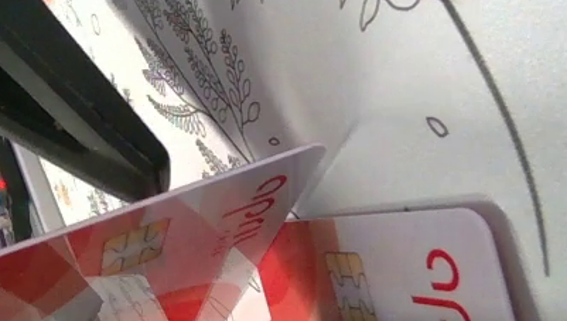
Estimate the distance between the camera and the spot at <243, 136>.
about 10.5 centimeters

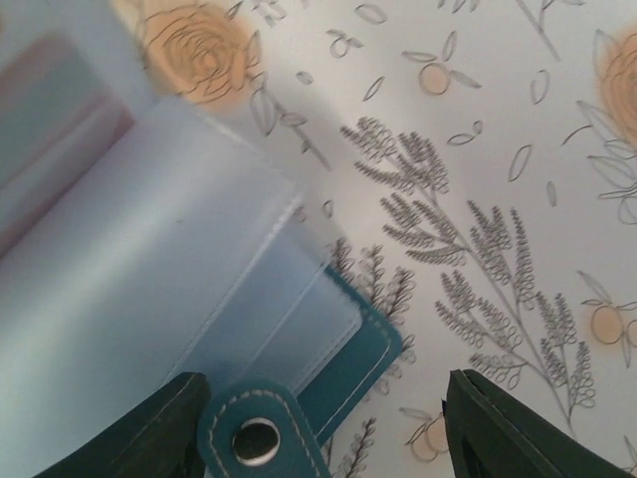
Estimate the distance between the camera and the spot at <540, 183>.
about 12.5 centimeters

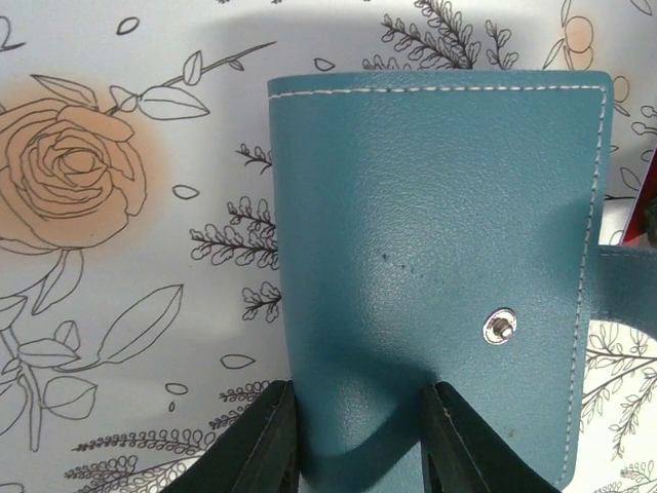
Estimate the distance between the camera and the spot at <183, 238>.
about 8.8 centimeters

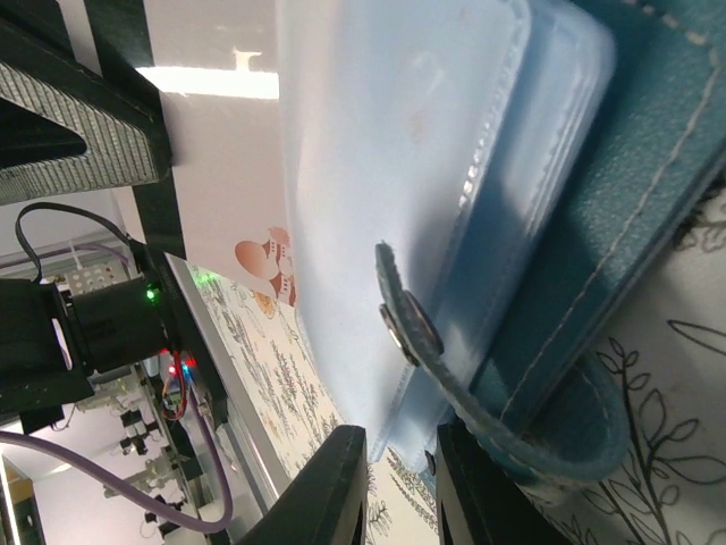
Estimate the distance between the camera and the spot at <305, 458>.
about 21.5 centimeters

